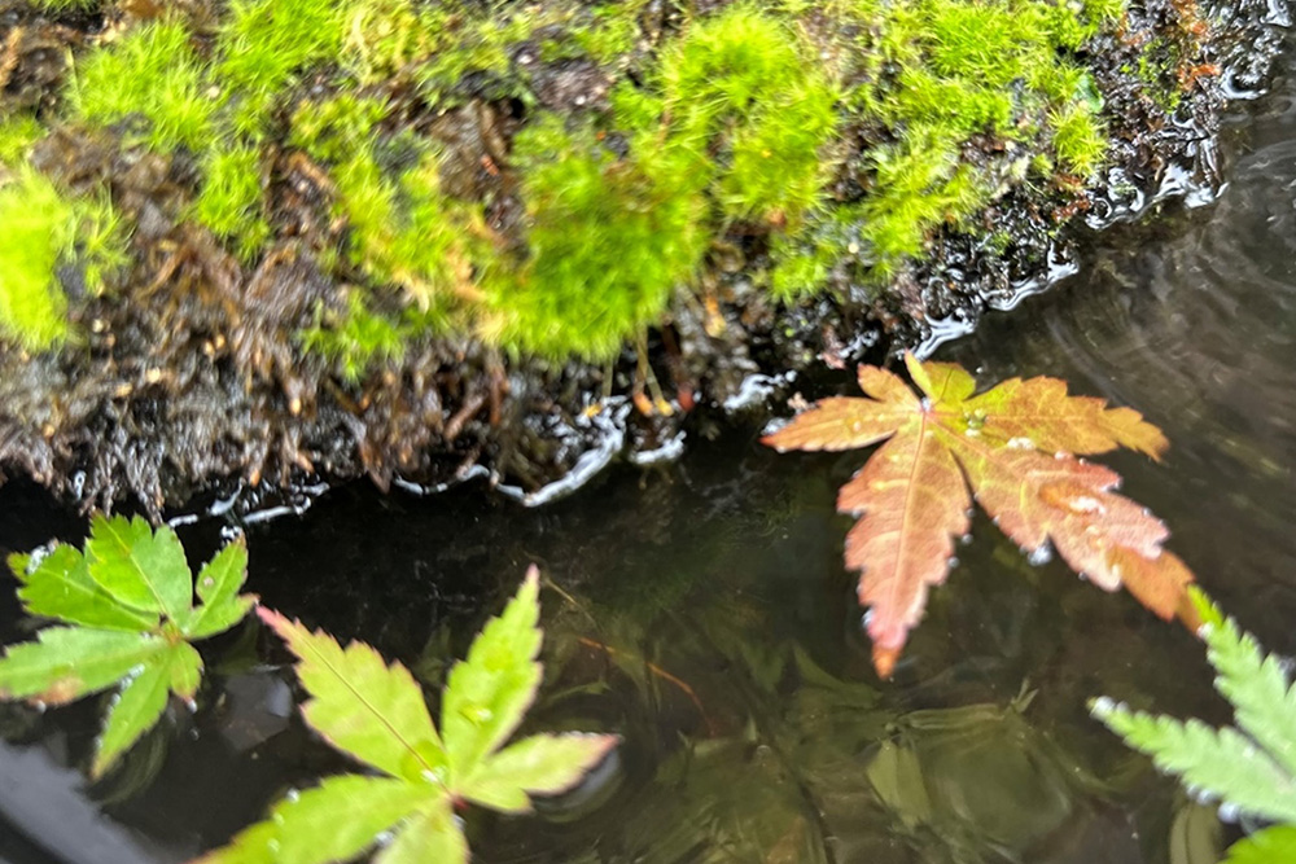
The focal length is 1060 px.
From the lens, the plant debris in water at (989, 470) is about 15 centimeters away.
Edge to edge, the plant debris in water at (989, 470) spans 6 centimeters.
